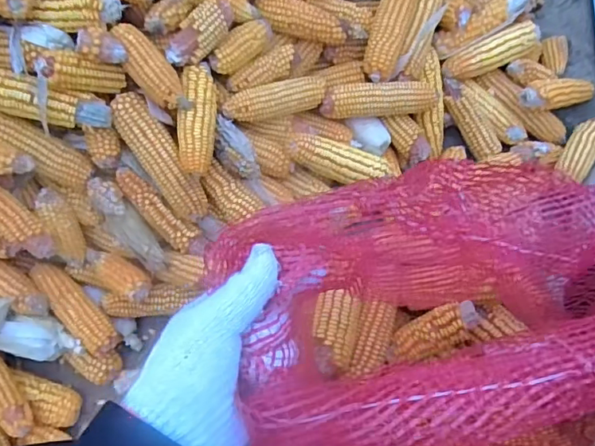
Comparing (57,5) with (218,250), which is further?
(57,5)

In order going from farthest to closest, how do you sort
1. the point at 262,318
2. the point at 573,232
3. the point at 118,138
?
1. the point at 118,138
2. the point at 573,232
3. the point at 262,318

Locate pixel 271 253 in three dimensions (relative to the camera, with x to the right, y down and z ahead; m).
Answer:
(-0.015, 0.018, 0.313)

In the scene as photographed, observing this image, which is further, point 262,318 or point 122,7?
point 122,7

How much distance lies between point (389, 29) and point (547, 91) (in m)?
0.25

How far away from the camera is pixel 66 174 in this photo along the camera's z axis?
0.65m

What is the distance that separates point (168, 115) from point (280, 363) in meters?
0.42

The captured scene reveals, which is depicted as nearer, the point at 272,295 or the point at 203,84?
the point at 272,295

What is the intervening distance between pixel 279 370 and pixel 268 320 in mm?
30

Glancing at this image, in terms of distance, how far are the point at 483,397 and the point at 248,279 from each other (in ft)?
0.47

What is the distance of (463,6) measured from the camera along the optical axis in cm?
73.7

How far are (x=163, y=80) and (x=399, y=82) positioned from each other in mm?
305

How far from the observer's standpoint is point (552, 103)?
2.519ft

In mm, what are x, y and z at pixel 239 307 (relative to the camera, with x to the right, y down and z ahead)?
(-32, 46, 290)

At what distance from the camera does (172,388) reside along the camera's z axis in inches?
10.55

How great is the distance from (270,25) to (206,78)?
12.1cm

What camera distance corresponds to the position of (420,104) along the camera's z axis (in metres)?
0.72

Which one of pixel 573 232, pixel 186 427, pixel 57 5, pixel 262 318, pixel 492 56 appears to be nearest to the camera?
pixel 186 427

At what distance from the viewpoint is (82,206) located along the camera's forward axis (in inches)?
26.54

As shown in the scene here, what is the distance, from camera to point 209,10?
0.63 m

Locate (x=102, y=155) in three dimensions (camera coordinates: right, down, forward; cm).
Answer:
(-23.7, -8.2, 65.0)

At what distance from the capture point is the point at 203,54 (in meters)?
0.64

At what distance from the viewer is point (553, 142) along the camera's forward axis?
80.5 cm
